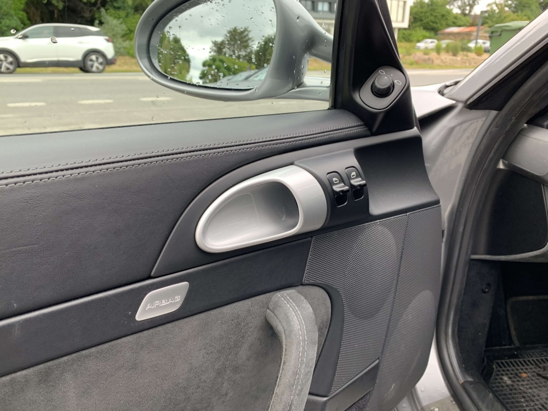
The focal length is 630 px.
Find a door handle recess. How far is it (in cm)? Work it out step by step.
Location: (262, 210)
Edge pixels: (195, 234), (323, 189)
Size in the image = √((323 − 195)² + (234 − 189)²) = 136 px
True size ≈ 16.9 cm
Depth = focal length × true size / size in the image = 630 × 16.9 / 136 = 78.3 cm
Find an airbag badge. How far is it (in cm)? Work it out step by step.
Location: (162, 301)
Edge pixels: (135, 316), (188, 286)
Size in the image = √((188 − 135)² + (316 − 286)²) = 61 px
True size ≈ 7.0 cm
Depth = focal length × true size / size in the image = 630 × 7.0 / 61 = 72.3 cm
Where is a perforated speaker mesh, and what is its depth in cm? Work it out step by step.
Location: (360, 286)
Edge pixels: (353, 376), (363, 225)
Size in the image = √((363 − 353)² + (376 − 225)²) = 151 px
True size ≈ 21.4 cm
Depth = focal length × true size / size in the image = 630 × 21.4 / 151 = 89.3 cm
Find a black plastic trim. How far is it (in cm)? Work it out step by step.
Location: (375, 164)
Edge pixels: (164, 245), (423, 162)
Size in the image = √((423 − 164)² + (245 − 162)²) = 272 px
True size ≈ 38.1 cm
Depth = focal length × true size / size in the image = 630 × 38.1 / 272 = 88.2 cm
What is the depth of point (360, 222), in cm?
86.1
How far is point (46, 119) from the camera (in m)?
0.737
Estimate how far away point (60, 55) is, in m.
0.724
